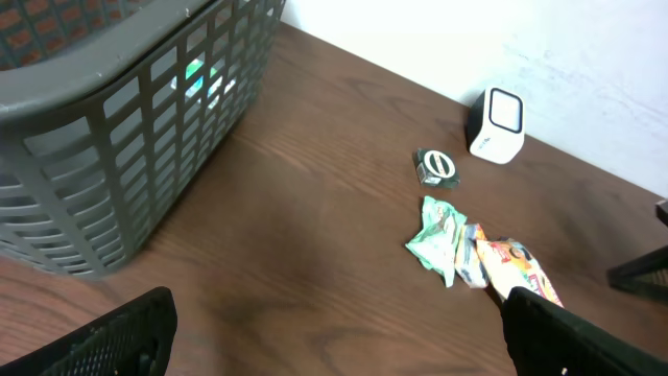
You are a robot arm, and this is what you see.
How far is pixel column 422, row 16 from me, looking through this camera, in centimetres?
=> Maybe 62.5 centimetres.
Length of the straight line joining pixel column 433, row 218 and pixel column 335, row 344, in centimetres?
=> approx 22.4 centimetres
Give me the range from the camera to pixel column 157, row 132. Use centimetres.
=> Close to 23.0 centimetres.
how far between pixel column 556, row 109 and pixel column 422, row 16
Use centimetres.
=> Close to 34.0 centimetres.
